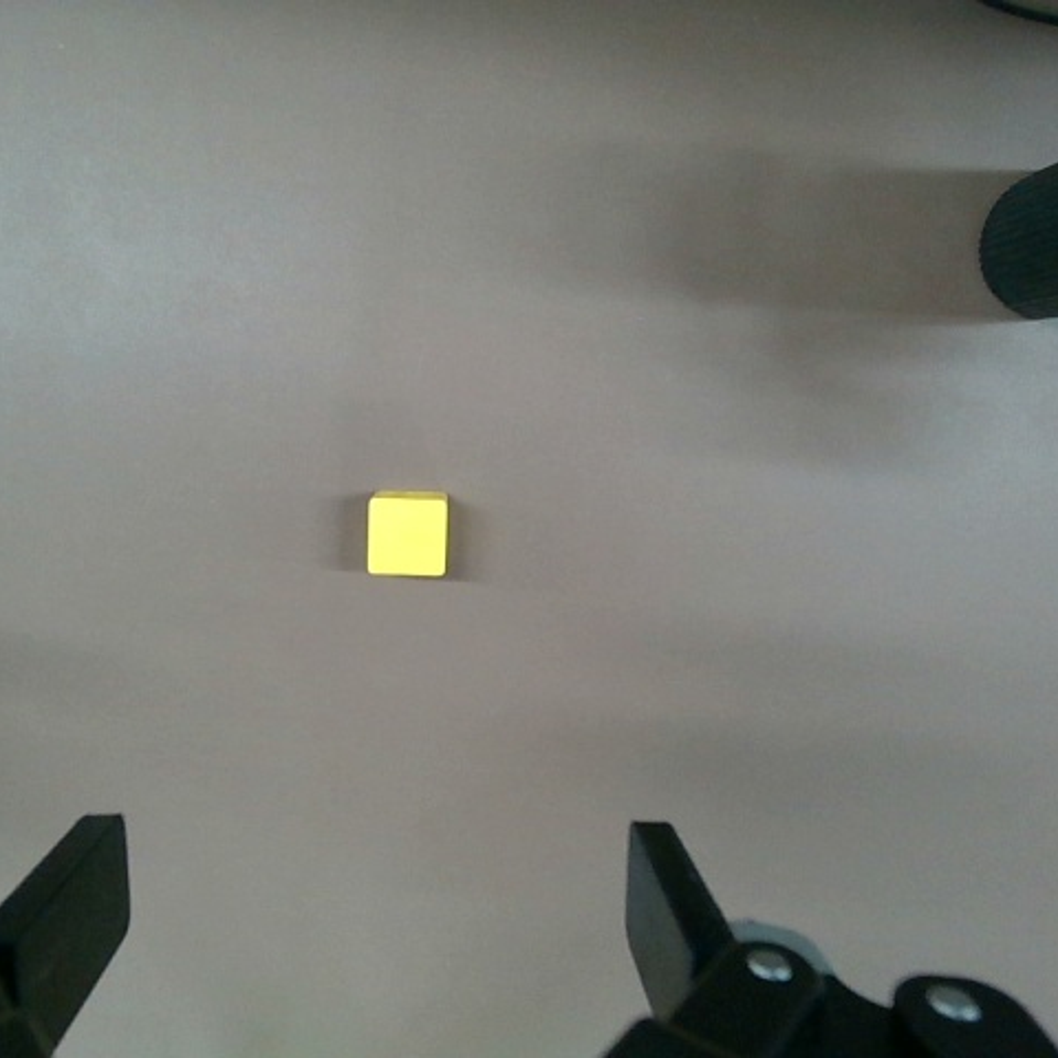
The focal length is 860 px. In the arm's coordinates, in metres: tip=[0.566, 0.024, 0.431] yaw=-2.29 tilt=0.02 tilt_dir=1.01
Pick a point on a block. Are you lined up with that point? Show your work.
Block: pixel (406, 538)
Spot straight below the gripper: (433, 554)
Offset right in the picture ≈ -0.017 m
Offset up in the picture ≈ 0.010 m
Picture right, in the arm's axes = (cos(yaw), sin(yaw)) = (cos(-2.29), sin(-2.29)) = (-0.659, -0.752)
Picture up, in the arm's axes = (-sin(yaw), cos(yaw)) = (0.752, -0.659)
Move = offset right × picture right + offset up × picture up = -0.017 × (-0.659, -0.752) + 0.010 × (0.752, -0.659) = (0.019, 0.006) m
New position = tip + move = (0.566, 0.024) + (0.019, 0.006) = (0.585, 0.030) m
Length of the move = √(0.019² + 0.006²) = 0.01992 m
Lined up (within 0.02 m)? 0.01992 < 0.02, so yes
